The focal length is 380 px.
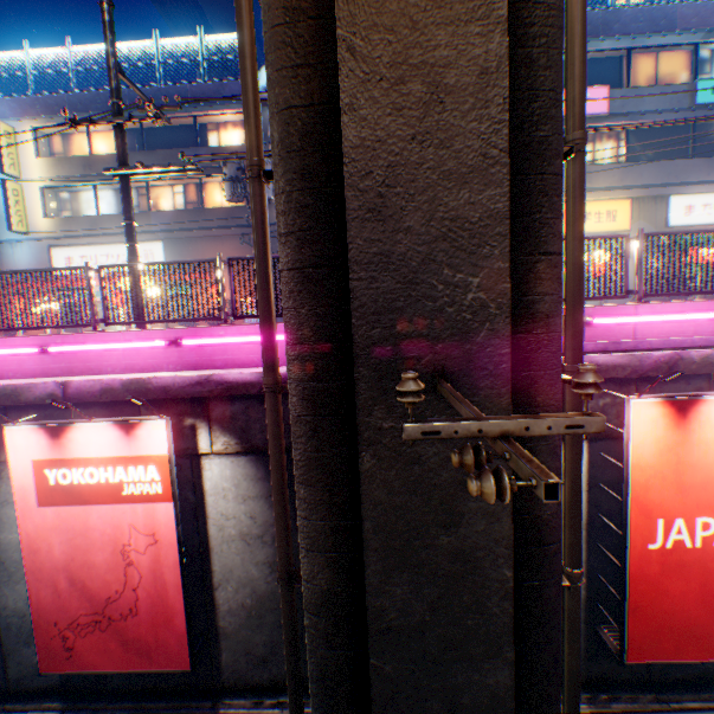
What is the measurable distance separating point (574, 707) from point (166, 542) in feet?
20.2

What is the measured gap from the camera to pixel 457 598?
3992 mm

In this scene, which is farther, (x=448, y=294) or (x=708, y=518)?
(x=708, y=518)

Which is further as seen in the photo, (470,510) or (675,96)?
(675,96)

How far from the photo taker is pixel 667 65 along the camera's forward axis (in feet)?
53.5

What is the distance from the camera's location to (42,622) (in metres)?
6.37

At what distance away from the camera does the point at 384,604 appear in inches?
158

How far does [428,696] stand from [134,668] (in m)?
5.35

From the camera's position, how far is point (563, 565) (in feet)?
15.9

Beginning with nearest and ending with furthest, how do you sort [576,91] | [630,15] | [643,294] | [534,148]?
[534,148], [576,91], [643,294], [630,15]

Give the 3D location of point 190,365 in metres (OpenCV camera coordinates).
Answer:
(-3.03, 0.15, 6.81)

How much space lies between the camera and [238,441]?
6600 millimetres

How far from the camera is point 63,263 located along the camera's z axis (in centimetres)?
1986

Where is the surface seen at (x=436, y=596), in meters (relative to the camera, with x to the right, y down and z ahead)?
(0.82, 2.47, 3.99)

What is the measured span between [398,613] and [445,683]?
3.08ft

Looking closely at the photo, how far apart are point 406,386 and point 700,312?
7.32 metres

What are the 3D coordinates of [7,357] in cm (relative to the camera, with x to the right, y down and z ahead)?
(-642, 0, 683)

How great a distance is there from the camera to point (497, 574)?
3953mm

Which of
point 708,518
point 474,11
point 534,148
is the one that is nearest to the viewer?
point 474,11

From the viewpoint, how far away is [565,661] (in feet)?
16.3

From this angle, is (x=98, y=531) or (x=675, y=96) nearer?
(x=98, y=531)

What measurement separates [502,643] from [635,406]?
3897mm

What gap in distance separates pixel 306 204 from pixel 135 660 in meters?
7.86
